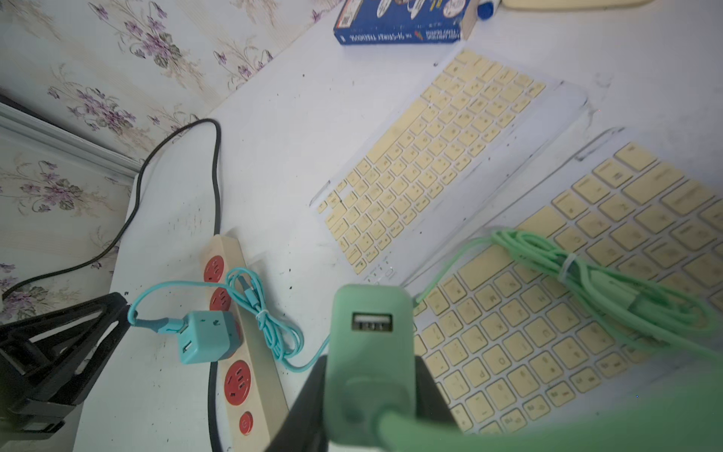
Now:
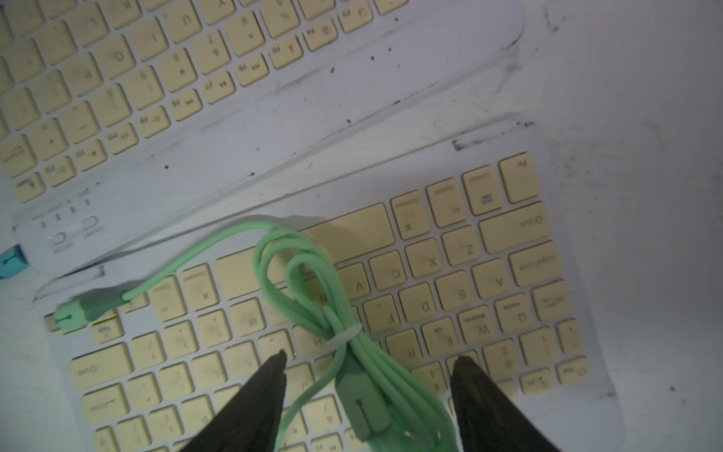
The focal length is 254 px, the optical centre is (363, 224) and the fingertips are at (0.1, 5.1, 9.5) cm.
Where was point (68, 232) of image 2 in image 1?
[380, 281]
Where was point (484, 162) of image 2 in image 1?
[603, 159]
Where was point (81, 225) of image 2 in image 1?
[385, 275]
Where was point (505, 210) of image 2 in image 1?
[637, 176]
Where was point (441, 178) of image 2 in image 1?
[578, 178]
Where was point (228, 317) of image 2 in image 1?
[475, 300]
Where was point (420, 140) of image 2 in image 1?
[553, 168]
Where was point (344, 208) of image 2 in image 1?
[523, 217]
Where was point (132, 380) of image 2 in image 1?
[428, 357]
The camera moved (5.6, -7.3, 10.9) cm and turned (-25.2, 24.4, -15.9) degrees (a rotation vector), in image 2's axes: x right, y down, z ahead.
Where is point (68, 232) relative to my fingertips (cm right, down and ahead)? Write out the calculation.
In image 1: (380, 281)
Lens distortion: small
Without the rotation = (380, 281) rotated by (25.2, -24.4, 15.9) degrees = (266, 153)
Parallax in x = 266 − 68 = 198 px
Pixels from centre = 266 − 363 = -97 px
Depth = (focal length × move right − pixels from centre × move ahead) ÷ parallax = (254 × 5.6 − (-97) × 10.9) ÷ 198 = (1422.4 − (-1057.3)) ÷ 198 = 2479.7 ÷ 198 = 12.5 cm
Right of the camera = (x − centre x) × depth ÷ focal length = (68 − 363) × 12.5 ÷ 254 = -14.5 cm
Down from the camera = (y − centre y) × depth ÷ focal length = (232 − 224) × 12.5 ÷ 254 = 0.4 cm
Offset = (right, down, depth) − fingertips = (-14.5, 0.4, 12.5) − (0.1, 5.1, 9.5) = (-14.6, -4.7, 3.0) cm
If I closed now, would that point be between the fingertips? no
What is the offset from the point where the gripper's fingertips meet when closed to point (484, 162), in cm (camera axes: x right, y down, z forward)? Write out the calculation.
In image 1: (603, 159)
Lens distortion: small
Without the rotation = (603, 159) rotated by (25.2, -24.4, 15.9) degrees = (490, 108)
Parallax in y = 108 − 162 = -54 px
Pixels from centre = 108 − 224 = -116 px
Depth = (focal length × move down − pixels from centre × move ahead) ÷ parallax = (254 × (-7.3) − (-116) × 10.9) ÷ (-54) = (-1854.2 − (-1264.4)) ÷ (-54) = -589.8 ÷ (-54) = 10.9 cm
Right of the camera ≈ 5.2 cm
Down from the camera ≈ -2.5 cm
Offset = (right, down, depth) − fingertips = (5.2, -2.5, 10.9) − (0.1, 5.1, 9.5) = (5.1, -7.6, 1.4) cm
If I closed now, would that point be between the fingertips? no
